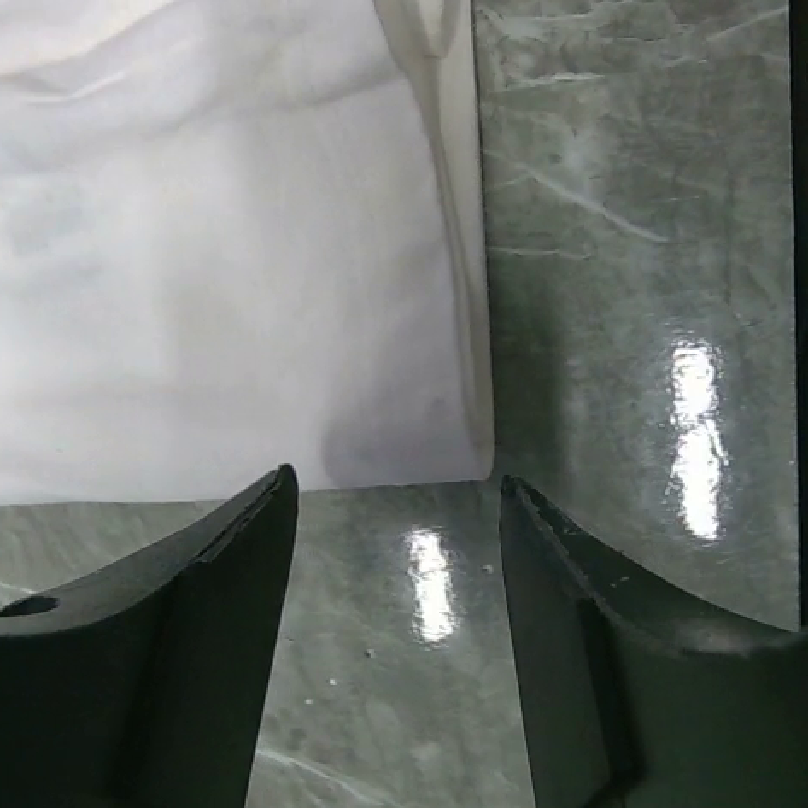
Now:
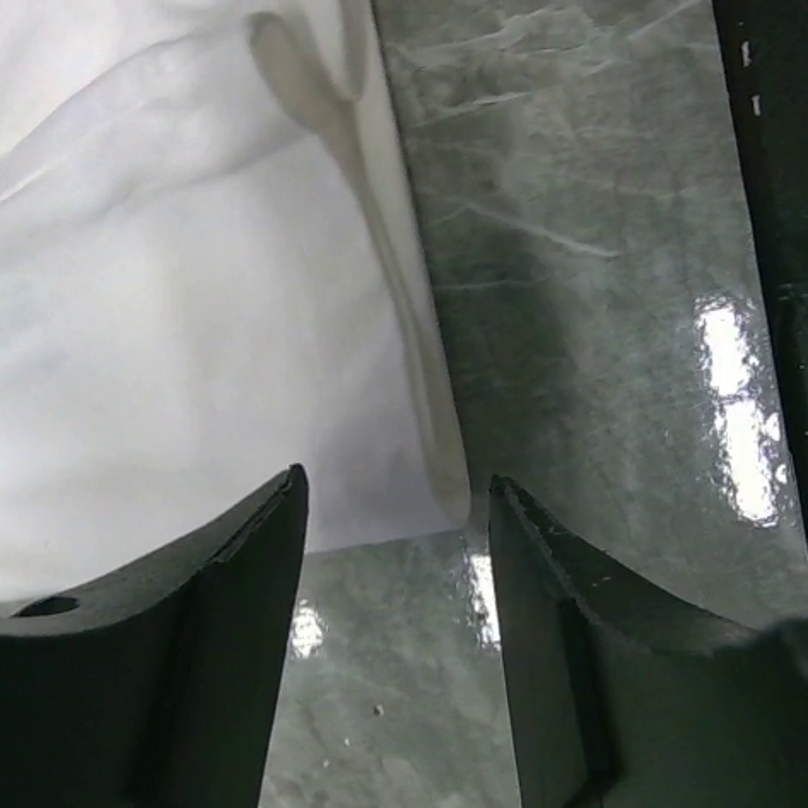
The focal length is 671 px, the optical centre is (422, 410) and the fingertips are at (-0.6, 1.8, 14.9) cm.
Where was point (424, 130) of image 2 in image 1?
[501, 96]
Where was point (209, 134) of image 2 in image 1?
[304, 61]
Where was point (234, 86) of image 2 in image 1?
[344, 16]
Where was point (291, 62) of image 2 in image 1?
[394, 5]
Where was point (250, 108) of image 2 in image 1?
[352, 41]
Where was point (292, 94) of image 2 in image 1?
[393, 35]
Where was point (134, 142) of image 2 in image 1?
[228, 58]
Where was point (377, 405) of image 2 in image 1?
[422, 352]
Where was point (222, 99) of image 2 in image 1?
[327, 28]
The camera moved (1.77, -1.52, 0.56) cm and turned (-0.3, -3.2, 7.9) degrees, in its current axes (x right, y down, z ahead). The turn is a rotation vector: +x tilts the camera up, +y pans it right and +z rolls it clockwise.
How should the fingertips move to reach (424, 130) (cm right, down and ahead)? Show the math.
In image 1: (501, 96)
Lens distortion: small
With the camera's turn undone = (501, 96) rotated by (0.3, 3.2, -7.9) degrees = (495, 79)
Disparity in x = 495 − 424 = 71 px
Pixels from centre = 495 − 422 = 73 px
Depth = (focal length × move right − pixels from centre × move ahead) ÷ disparity = (671 × 1.77 − 73 × 0.56) ÷ 71 = (1187.67 − 40.88) ÷ 71 = 1146.79 ÷ 71 = 16.2 cm
Right of the camera = (x − centre x) × depth ÷ focal length = (424 − 422) × 16.2 ÷ 671 = 0.0 cm
Down from the camera = (y − centre y) × depth ÷ focal length = (130 − 410) × 16.2 ÷ 671 = -6.8 cm
Offset = (right, down, depth) − fingertips = (0.0, -6.8, 16.2) − (-0.6, 1.8, 14.9) = (0.6, -8.6, 1.3) cm
If I closed now, would that point be between the fingertips? no
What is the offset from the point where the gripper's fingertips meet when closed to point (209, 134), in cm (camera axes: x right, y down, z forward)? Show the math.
In image 1: (304, 61)
Lens distortion: small
With the camera's turn undone = (304, 61) rotated by (0.3, 3.2, -7.9) degrees = (295, 77)
Disparity in x = 295 − 209 = 86 px
Pixels from centre = 295 − 422 = -127 px
Depth = (focal length × move right − pixels from centre × move ahead) ÷ disparity = (671 × 1.77 − (-127) × 0.56) ÷ 86 = (1187.67 − (-71.12)) ÷ 86 = 1258.79 ÷ 86 = 14.6 cm
Right of the camera = (x − centre x) × depth ÷ focal length = (209 − 422) × 14.6 ÷ 671 = -4.6 cm
Down from the camera = (y − centre y) × depth ÷ focal length = (134 − 410) × 14.6 ÷ 671 = -6.0 cm
Offset = (right, down, depth) − fingertips = (-4.6, -6.0, 14.6) − (-0.6, 1.8, 14.9) = (-4.0, -7.8, -0.3) cm
If I closed now, would that point be between the fingertips? no
